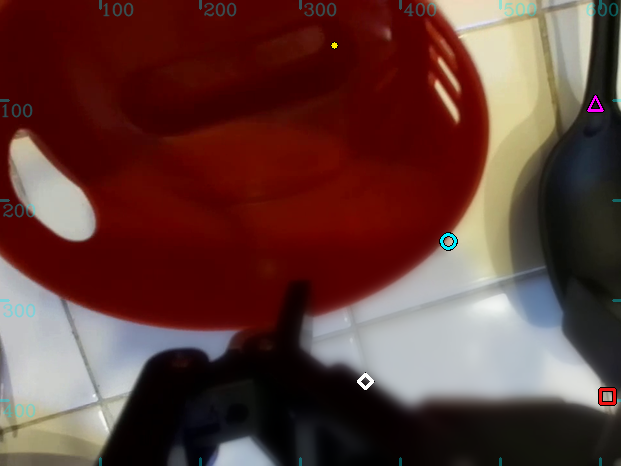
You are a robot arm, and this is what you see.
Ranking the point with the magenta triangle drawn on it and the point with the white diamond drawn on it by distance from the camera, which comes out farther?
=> The point with the magenta triangle drawn on it
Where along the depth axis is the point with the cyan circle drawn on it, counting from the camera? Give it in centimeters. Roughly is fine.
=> Around 21 centimetres
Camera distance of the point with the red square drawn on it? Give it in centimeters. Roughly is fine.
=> Around 22 centimetres
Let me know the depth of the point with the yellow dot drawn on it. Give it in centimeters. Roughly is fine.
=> Around 19 centimetres
